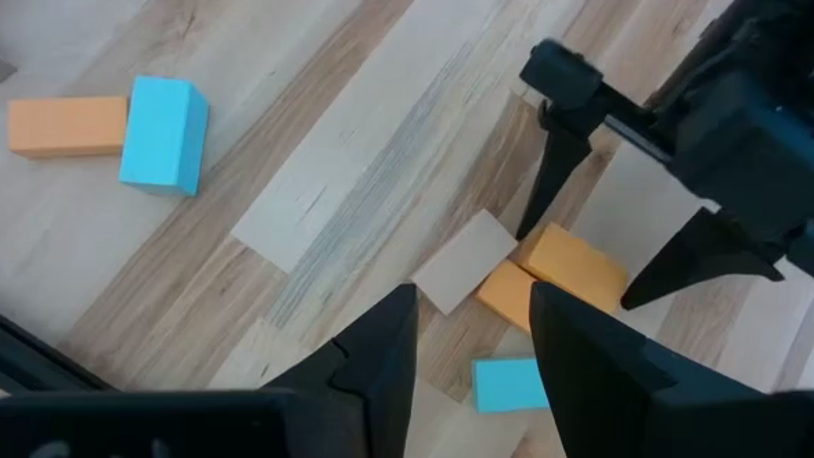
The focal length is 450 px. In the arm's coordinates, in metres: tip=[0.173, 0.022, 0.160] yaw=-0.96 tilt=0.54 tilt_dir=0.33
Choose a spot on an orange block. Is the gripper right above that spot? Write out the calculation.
Orange block: pixel (57, 126)
Going straight down, the gripper lands at: (404, 303)
Gap right in the picture ~ -0.198 m
Gap up in the picture ~ 0.099 m
Picture right, in the arm's axes = (cos(yaw), sin(yaw)) = (cos(-0.96), sin(-0.96)) = (0.574, -0.819)
Picture up, in the arm's axes = (-sin(yaw), cos(yaw)) = (0.819, 0.574)
Move = gap right * picture right + gap up * picture up = -0.198 * (0.574, -0.819) + 0.099 * (0.819, 0.574) = (-0.033, 0.219) m
Goal = tip + move = (0.173, 0.022) + (-0.033, 0.219) = (0.140, 0.241) m
Length of the move = sqrt((-0.033)**2 + 0.219**2) = 0.221 m
Lined up (within 0.02 m)? 0.221 >= 0.02, so no
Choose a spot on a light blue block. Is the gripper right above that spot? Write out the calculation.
Light blue block: pixel (168, 119)
Going straight down, the gripper lands at: (404, 303)
Gap right in the picture ~ -0.135 m
Gap up in the picture ~ 0.100 m
Picture right, in the arm's axes = (cos(yaw), sin(yaw)) = (cos(-0.96), sin(-0.96)) = (0.574, -0.819)
Picture up, in the arm's axes = (-sin(yaw), cos(yaw)) = (0.819, 0.574)
Move = gap right * picture right + gap up * picture up = -0.135 * (0.574, -0.819) + 0.100 * (0.819, 0.574) = (0.004, 0.168) m
Goal = tip + move = (0.173, 0.022) + (0.004, 0.168) = (0.177, 0.190) m
Length of the move = sqrt(0.004**2 + 0.168**2) = 0.168 m
Lined up (within 0.02 m)? 0.168 >= 0.02, so no
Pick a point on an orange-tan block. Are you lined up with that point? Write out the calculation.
Orange-tan block: pixel (558, 258)
Going straight down, the gripper lands at: (404, 303)
Gap right in the picture ~ 0.091 m
Gap up in the picture ~ 0.027 m
Picture right, in the arm's axes = (cos(yaw), sin(yaw)) = (cos(-0.96), sin(-0.96)) = (0.574, -0.819)
Picture up, in the arm's axes = (-sin(yaw), cos(yaw)) = (0.819, 0.574)
Move = gap right * picture right + gap up * picture up = 0.091 * (0.574, -0.819) + 0.027 * (0.819, 0.574) = (0.074, -0.059) m
Goal = tip + move = (0.173, 0.022) + (0.074, -0.059) = (0.247, -0.037) m
Length of the move = sqrt(0.074**2 + (-0.059)**2) = 0.095 m
Lined up (within 0.02 m)? 0.095 >= 0.02, so no
